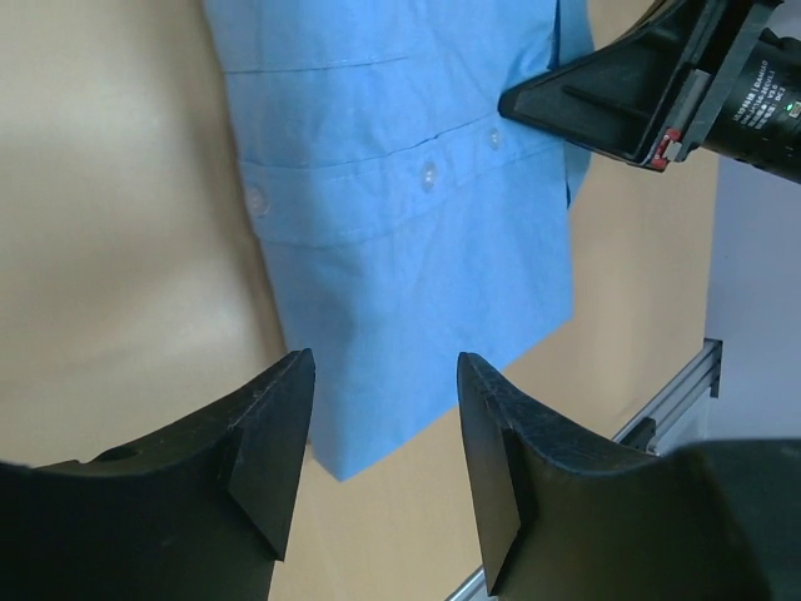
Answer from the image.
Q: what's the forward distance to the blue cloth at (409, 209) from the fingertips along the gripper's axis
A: 9.1 cm
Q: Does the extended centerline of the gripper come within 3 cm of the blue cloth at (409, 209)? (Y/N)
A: Y
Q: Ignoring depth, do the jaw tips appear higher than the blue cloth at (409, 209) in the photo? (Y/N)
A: N
